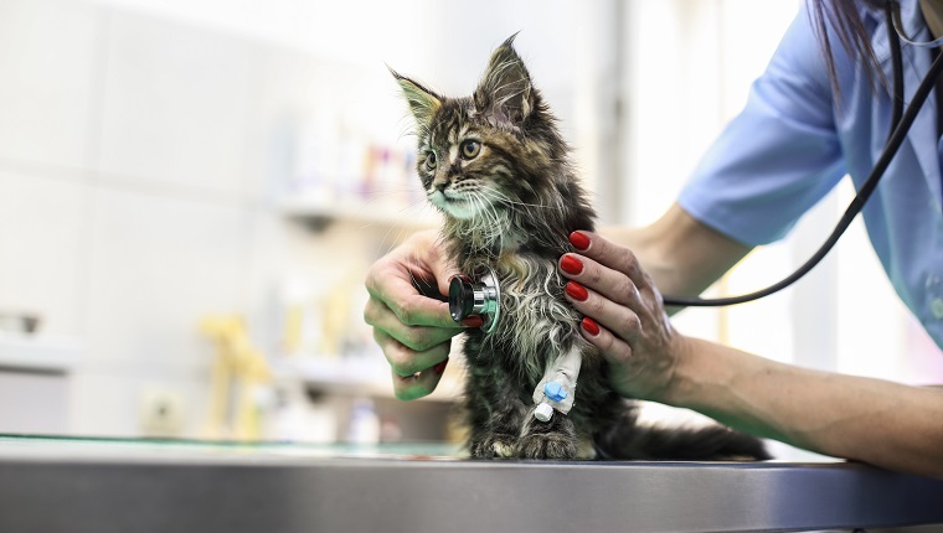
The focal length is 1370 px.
Q: how wide the white bandage wrap at pixel 557,386 is in centimeters?
A: 2.1 centimeters
Q: length the white bandage wrap at pixel 557,386 please
Report lengths in centimeters.
A: 4.7 centimeters
Q: I'd like to know the distance between the kitten at pixel 525,248 and the white bandage wrap at pixel 557,386. Report lengths in centimeters.
A: 9.0 centimeters
Q: Give me the range from the camera to the stethoscope chest piece at pixel 475,299. Report lengths in centimeters.
A: 82.0 centimeters
Q: Guess how far the kitten at pixel 525,248 is from the lens. Report lengths in centimeters.
A: 84.8 centimeters
Q: Does the kitten at pixel 525,248 surpass 5 centimeters in width?
A: yes
Q: Width of the stethoscope chest piece at pixel 475,299 please. Report lengths in centimeters.
A: 3.6 centimeters
